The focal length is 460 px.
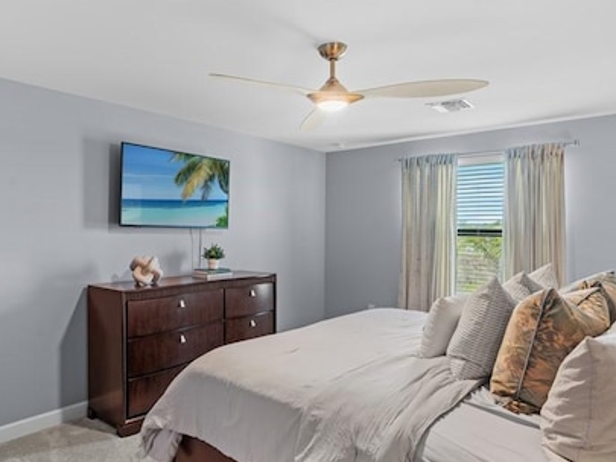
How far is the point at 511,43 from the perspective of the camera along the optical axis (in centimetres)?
250

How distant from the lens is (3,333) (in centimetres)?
282

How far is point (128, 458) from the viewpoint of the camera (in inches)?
105

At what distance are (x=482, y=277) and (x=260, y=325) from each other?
7.34 ft

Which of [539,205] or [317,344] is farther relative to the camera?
[539,205]

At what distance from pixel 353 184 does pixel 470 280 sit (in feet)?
5.47

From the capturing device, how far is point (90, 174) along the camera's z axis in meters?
3.30

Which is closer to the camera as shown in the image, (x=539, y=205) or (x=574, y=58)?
(x=574, y=58)

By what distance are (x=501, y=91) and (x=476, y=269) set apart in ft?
6.28

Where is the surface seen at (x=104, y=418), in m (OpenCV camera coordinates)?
(-1.44, 1.32, 3.12)

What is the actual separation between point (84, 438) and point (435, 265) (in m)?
3.48

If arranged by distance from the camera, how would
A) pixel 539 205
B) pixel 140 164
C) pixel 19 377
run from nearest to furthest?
pixel 19 377
pixel 140 164
pixel 539 205

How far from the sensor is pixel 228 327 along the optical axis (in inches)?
145

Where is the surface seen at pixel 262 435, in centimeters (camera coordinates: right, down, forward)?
(-19, 81, 182)

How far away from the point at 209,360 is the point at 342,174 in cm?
374

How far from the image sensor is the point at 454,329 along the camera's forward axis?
7.27ft

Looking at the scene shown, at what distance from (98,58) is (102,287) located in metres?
1.52

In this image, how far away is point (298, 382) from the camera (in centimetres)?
190

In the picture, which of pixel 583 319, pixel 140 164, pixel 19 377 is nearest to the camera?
pixel 583 319

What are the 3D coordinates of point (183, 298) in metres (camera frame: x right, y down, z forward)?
(-0.92, 0.50, 3.31)

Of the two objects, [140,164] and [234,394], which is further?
[140,164]

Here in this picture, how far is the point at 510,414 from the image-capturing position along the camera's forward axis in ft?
5.47

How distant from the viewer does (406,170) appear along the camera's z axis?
5008mm
